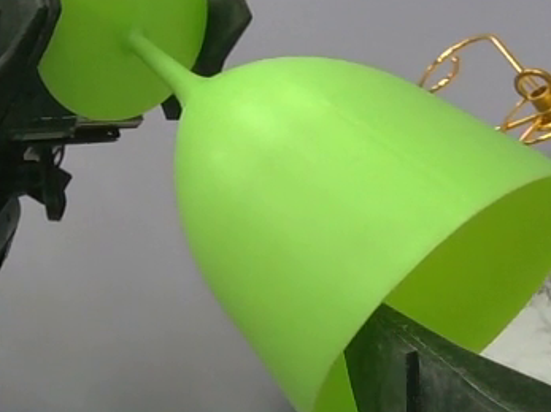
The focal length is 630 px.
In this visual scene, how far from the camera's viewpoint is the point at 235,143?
15.2cm

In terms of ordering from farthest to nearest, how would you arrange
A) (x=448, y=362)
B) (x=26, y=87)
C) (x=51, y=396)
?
1. (x=51, y=396)
2. (x=26, y=87)
3. (x=448, y=362)

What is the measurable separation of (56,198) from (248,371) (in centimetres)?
50.6

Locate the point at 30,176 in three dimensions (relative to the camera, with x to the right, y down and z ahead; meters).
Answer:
(-0.145, -0.018, 0.356)

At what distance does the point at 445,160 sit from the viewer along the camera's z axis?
129 mm

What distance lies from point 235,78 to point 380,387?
0.299ft

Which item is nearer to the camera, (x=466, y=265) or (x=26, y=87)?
(x=466, y=265)

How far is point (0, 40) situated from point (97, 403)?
0.652m

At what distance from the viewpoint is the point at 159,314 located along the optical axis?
77.0cm

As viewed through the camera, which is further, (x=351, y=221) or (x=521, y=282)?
(x=521, y=282)

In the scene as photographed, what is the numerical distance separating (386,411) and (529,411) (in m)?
0.042

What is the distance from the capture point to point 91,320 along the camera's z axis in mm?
748

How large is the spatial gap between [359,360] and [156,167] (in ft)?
2.017

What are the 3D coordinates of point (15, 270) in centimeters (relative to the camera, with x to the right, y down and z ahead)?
(-31.0, 7.6, 70.9)

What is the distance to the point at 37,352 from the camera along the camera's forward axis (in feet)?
2.424

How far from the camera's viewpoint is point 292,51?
0.740 metres

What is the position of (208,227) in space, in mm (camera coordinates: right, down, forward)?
(-17, 5, 152)

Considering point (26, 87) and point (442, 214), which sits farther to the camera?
point (26, 87)

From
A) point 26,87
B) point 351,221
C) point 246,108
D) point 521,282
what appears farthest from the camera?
point 26,87

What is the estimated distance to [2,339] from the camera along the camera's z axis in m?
0.723

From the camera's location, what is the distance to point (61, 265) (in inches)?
28.42

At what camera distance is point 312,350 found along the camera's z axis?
0.123 metres

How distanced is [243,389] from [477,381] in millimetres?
768
